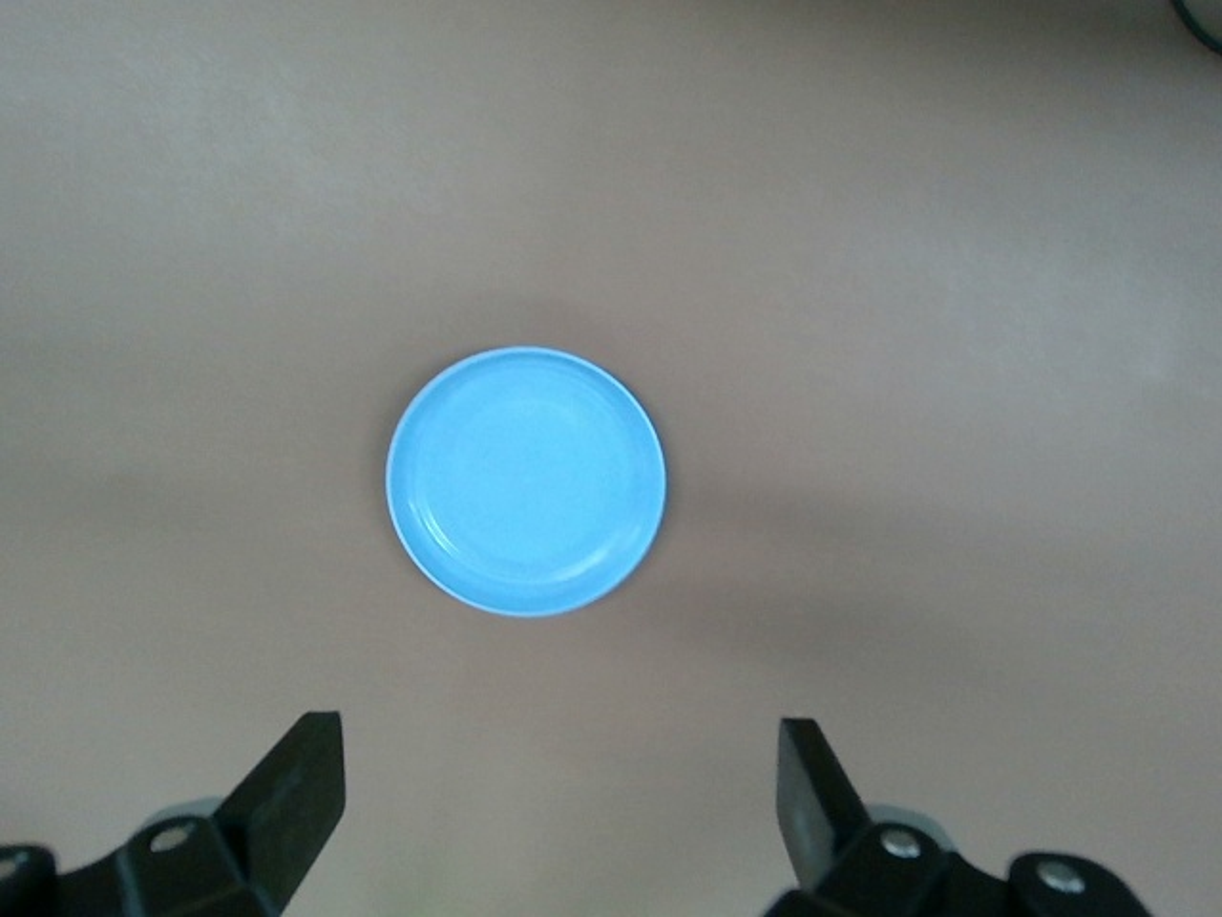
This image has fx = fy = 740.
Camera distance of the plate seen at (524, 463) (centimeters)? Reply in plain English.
The z-distance from the camera to the plate seen at (524, 463) is 54.1 cm.
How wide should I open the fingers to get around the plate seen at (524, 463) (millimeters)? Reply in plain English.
From the image, the width of the plate seen at (524, 463) is estimated at 199 mm.
